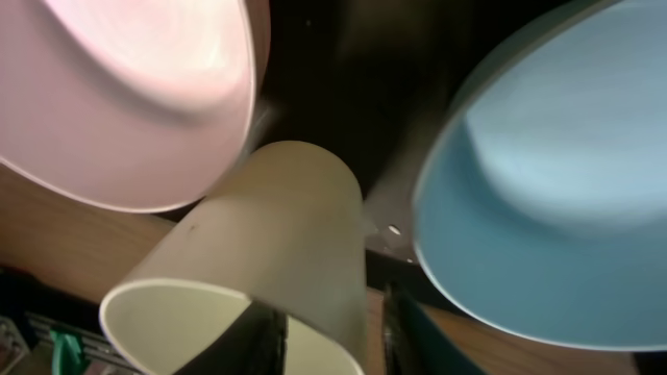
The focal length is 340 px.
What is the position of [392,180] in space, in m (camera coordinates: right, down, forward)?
(0.027, -0.002, 0.149)

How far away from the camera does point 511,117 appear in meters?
0.12

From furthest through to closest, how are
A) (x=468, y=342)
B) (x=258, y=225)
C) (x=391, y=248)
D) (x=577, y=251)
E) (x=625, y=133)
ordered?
(x=468, y=342) → (x=391, y=248) → (x=577, y=251) → (x=625, y=133) → (x=258, y=225)

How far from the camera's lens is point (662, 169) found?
0.398ft

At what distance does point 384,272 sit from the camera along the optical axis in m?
0.18

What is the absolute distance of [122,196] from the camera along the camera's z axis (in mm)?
121

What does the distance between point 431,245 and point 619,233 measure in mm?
86

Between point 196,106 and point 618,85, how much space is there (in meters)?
0.15

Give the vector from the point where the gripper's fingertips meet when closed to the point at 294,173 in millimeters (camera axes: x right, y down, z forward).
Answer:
(-13, -39, 27)

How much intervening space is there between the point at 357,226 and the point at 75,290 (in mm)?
270

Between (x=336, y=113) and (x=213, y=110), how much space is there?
0.05 m

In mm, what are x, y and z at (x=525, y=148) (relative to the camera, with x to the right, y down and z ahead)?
(74, -14, 127)

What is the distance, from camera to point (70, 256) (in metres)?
0.24

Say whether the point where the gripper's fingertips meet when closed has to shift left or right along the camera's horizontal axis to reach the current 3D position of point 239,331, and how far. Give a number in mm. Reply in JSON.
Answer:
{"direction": "left", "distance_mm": 17}

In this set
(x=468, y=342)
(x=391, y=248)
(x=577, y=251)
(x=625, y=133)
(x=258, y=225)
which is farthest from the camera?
(x=468, y=342)

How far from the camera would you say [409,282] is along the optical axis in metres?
0.18

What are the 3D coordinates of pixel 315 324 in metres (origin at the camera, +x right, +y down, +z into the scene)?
(-0.004, 0.032, 0.078)

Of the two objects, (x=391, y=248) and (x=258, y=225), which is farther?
(x=391, y=248)

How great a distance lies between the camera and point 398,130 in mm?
135

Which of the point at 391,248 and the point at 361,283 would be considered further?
the point at 391,248

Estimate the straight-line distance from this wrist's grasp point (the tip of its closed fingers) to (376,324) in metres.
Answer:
0.14

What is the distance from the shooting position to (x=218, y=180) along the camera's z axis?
105 mm

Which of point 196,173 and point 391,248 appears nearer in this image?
point 196,173

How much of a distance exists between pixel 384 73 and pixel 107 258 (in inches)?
8.97

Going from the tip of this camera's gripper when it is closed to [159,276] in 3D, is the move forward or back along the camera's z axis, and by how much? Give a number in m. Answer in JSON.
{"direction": "back", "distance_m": 0.017}

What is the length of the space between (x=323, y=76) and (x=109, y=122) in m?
0.09

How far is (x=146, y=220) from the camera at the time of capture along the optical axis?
203mm
